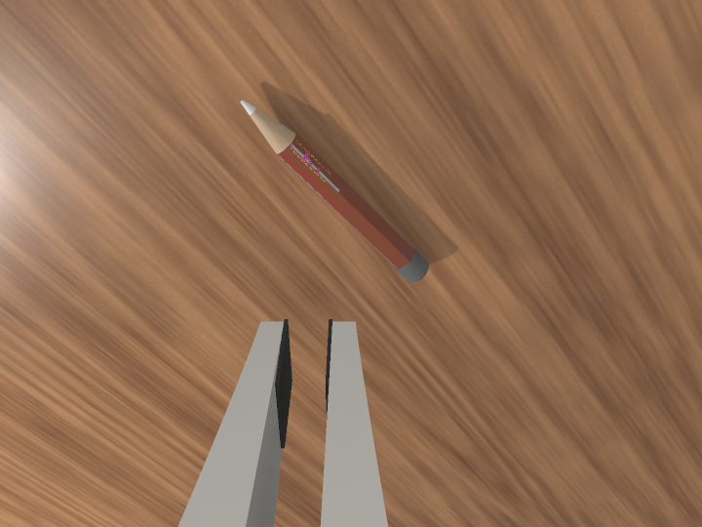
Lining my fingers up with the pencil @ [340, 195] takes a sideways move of 0.5 centimeters to the right.
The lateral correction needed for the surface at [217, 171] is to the left.
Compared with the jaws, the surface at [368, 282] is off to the right.
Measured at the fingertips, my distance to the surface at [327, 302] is 11.5 centimeters.
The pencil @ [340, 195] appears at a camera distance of 21.9 centimeters.
